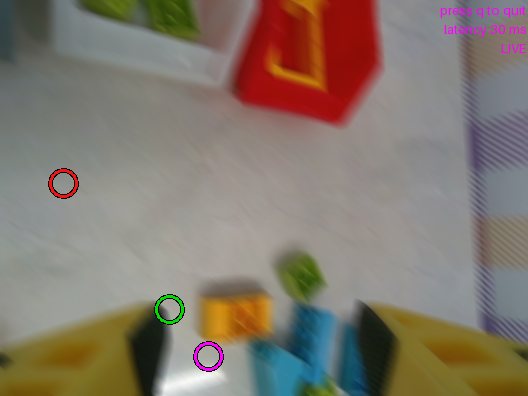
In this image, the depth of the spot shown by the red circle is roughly nine inches.
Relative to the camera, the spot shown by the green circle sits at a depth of ten inches.
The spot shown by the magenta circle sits ten inches from the camera.
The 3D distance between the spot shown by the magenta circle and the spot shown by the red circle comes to seven inches.
